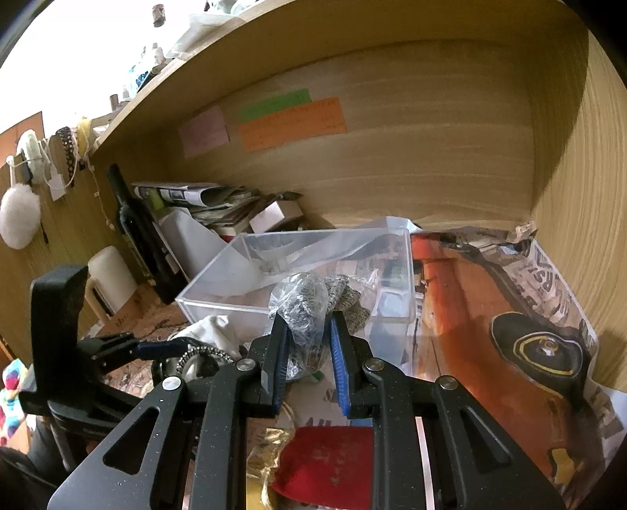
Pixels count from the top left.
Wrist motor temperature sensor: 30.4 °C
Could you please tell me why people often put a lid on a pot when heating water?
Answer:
A lid traps heat and steam, so the water boils faster and uses less energy.
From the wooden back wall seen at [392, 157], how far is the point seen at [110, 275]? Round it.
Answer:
About 55 centimeters.
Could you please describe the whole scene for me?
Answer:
A black gripper is reaching into a cluttered wooden shelf, with a crinkled, shiny bundle between its jaws. A clear plastic container sits behind it, surrounded by a dark bottle, stacked papers and a large printed sheet. Coloured paper notes are stuck to the wooden back, and small items hang on the left.
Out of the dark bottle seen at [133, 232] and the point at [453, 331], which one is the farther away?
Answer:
The dark bottle seen at [133, 232].
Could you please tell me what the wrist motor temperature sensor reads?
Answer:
It reads 30.4 °C.
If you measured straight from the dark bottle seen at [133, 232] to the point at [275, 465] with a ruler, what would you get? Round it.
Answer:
About 42 centimeters.
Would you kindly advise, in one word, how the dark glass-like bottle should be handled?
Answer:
Carefully
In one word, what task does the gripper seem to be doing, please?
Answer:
Grasping
